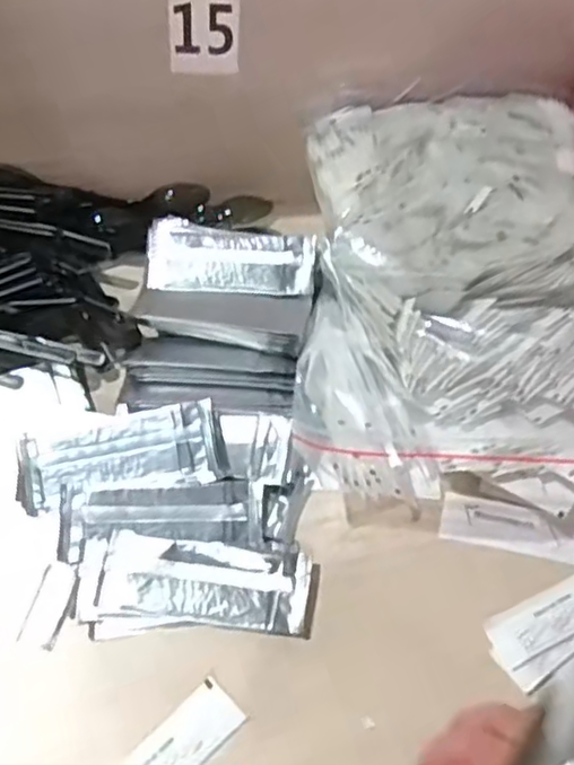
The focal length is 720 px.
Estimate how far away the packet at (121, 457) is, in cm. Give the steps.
Edge pixels: (17, 476), (219, 437)
True size: about 13.1 cm
Size in the image = sqrt((219 - 17)^2 + (476 - 437)^2) = 206 px
Distance = focal length * true size / size in the image = 720 * 13.1 / 206 = 45.8 cm
